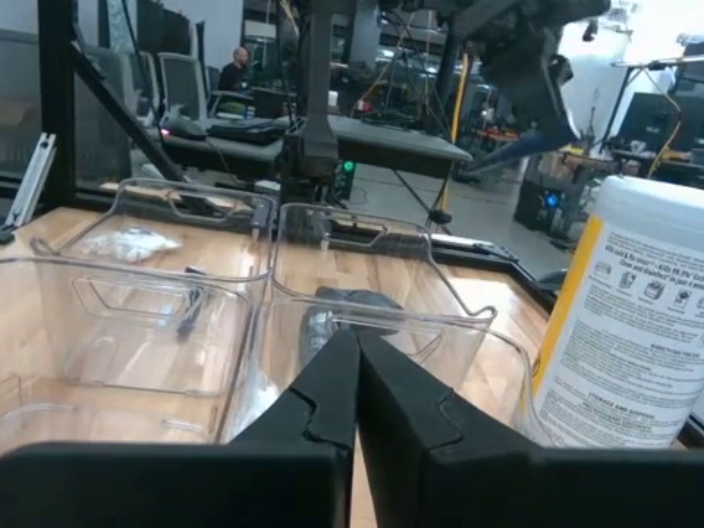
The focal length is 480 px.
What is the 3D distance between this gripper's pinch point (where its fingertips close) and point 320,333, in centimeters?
21.9

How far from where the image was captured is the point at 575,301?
0.354 m

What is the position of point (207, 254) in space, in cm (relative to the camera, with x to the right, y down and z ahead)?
(-19.6, -1.3, 62.8)

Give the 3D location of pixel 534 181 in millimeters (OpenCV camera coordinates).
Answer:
(1971, -902, 5321)

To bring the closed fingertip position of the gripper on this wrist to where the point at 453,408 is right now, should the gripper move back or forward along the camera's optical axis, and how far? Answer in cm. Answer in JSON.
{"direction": "back", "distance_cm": 4.1}

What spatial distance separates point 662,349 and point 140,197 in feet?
2.332

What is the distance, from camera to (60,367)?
0.341 m

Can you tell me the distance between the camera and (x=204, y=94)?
3.392m

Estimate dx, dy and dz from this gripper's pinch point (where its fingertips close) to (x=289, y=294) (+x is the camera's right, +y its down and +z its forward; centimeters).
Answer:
(-4.5, 0.1, 21.0)

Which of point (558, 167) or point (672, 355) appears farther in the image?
point (558, 167)

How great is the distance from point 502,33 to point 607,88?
18.295ft

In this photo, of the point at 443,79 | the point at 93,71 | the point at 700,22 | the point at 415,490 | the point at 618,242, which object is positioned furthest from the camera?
the point at 700,22

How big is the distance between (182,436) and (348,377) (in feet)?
0.924

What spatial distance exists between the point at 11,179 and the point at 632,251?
32.43 inches

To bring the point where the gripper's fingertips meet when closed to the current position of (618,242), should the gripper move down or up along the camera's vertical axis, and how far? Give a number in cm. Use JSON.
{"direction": "up", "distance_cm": 3.3}

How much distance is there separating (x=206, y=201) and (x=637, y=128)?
17.641 ft

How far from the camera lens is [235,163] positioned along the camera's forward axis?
1.085m

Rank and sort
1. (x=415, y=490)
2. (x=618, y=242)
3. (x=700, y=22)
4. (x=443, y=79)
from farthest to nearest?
1. (x=700, y=22)
2. (x=443, y=79)
3. (x=618, y=242)
4. (x=415, y=490)

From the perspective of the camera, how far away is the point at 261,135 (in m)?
1.187

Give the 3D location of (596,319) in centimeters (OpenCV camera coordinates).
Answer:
(16.7, 3.8, 33.9)

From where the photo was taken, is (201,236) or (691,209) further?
(201,236)

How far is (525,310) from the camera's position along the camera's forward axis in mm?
669

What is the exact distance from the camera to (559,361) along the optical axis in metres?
0.364

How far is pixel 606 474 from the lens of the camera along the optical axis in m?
0.035

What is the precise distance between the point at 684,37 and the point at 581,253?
19.624 ft

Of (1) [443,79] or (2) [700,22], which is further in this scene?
(2) [700,22]

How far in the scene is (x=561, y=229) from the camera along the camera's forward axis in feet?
16.899
